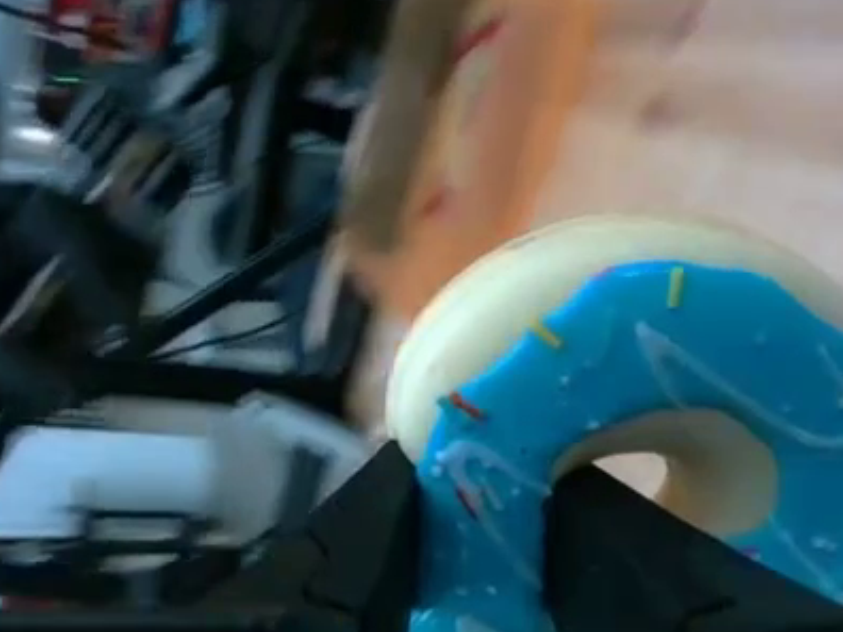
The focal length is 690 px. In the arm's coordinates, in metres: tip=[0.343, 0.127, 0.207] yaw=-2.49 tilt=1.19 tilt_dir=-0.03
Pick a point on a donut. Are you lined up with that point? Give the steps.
Donut: pixel (639, 335)
Going straight down, the gripper lands: right of the image
Gap right in the image ~ 0.035 m, after correcting for the viewing angle (in raw pixels, the point is left of the landing spot)
Gap up in the image ~ 0.013 m
Image right, in the arm's axes = (cos(yaw), sin(yaw)) = (cos(-2.49), sin(-2.49)) = (-0.795, -0.606)
Image up, in the arm's axes = (-sin(yaw), cos(yaw)) = (0.606, -0.795)
Move = gap right * image right + gap up * image up = 0.035 * (-0.795, -0.606) + 0.013 * (0.606, -0.795) = (-0.020, -0.032) m
Goal = tip + move = (0.343, 0.127) + (-0.020, -0.032) = (0.323, 0.095) m
Distance to move = sqrt((-0.020)**2 + (-0.032)**2) = 0.038 m
Lined up (within 0.02 m)? 0.038 >= 0.02, so no
